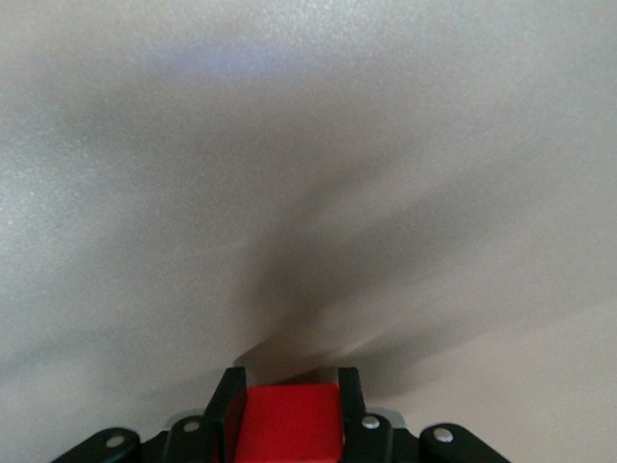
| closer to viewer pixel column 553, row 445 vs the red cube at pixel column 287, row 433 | The red cube at pixel column 287, row 433 |
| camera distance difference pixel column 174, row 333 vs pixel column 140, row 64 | 3.4 cm |
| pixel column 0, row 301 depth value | 14.1 cm |
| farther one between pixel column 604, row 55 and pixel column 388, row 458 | Pixel column 604, row 55 |
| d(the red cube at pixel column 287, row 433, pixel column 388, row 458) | 4.6 cm |
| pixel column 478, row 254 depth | 14.2 cm |
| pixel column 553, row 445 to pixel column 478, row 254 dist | 11.0 cm |
